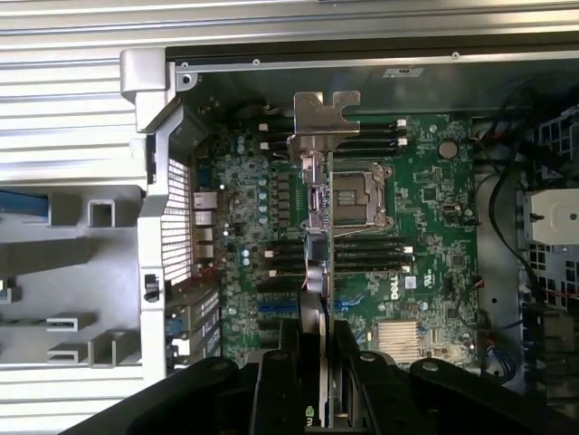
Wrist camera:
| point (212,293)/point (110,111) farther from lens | Point (110,111). |
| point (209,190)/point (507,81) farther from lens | Point (209,190). |
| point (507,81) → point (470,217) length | 14.7 centimeters. |
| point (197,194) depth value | 36.6 centimeters. |
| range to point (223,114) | 36.9 centimeters. |
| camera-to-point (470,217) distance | 39.1 centimeters. |
